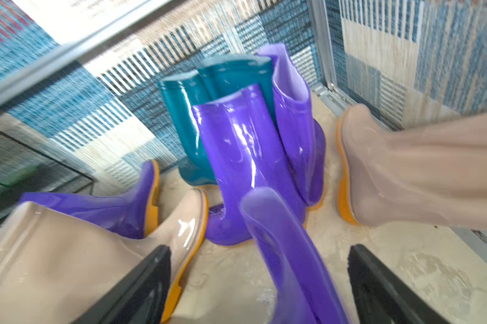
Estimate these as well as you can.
Operator: Using a camera frame where z increases straight out from the lens, is the z value of the teal boot located at (x=189, y=95) larger than that of the tall purple boot located at (x=301, y=131)?
[1] no
[2] yes
Robot: 2
Operator: If a robot mixed up left and right and fetched what it thought was the right one of the tall purple boot located at (x=301, y=131) and the teal boot located at (x=189, y=95) in this image, which would it bring, the tall purple boot located at (x=301, y=131) or the teal boot located at (x=189, y=95)?
[1] the tall purple boot
[2] the teal boot
Robot: 2
Operator: Is the gripper's left side, from the camera's view, the side facing the tall purple boot located at (x=301, y=131)?
[1] yes
[2] no
Robot: 2
Operator: If the tall purple boot located at (x=301, y=131) gets picked up only if it is not farther from the camera than the teal boot located at (x=189, y=95), does the tall purple boot located at (x=301, y=131) get picked up?
[1] yes
[2] no
Robot: 1
